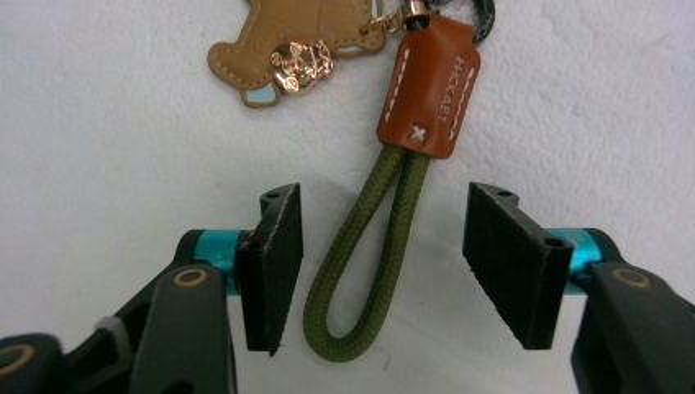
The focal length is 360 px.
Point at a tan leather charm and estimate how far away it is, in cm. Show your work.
Position in the image: (438, 61)
Edge pixels: (393, 74), (469, 95)
Size in pixels = sqrt((469 - 393)**2 + (95 - 74)**2) = 79 px
Real size ~ 2.3 cm
Depth = focal length * real size / size in pixels = 360 * 2.3 / 79 = 10.5 cm
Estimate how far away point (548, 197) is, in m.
0.110
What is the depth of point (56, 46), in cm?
11.8
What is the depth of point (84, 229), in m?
0.119
